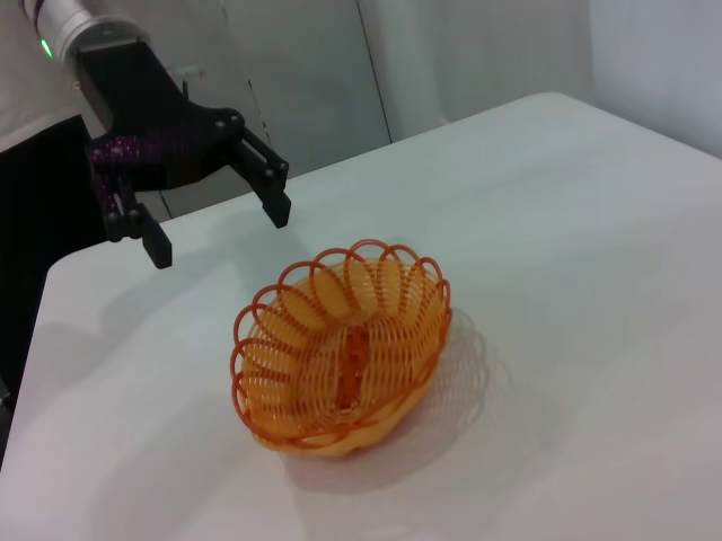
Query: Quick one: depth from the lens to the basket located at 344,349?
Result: 18.2 inches
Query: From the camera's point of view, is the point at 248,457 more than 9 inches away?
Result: yep
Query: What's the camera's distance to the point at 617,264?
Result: 19.9 inches
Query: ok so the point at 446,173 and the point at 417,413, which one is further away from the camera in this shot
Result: the point at 446,173
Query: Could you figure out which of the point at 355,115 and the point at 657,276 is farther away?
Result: the point at 355,115
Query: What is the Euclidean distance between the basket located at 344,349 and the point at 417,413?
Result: 2.8 inches
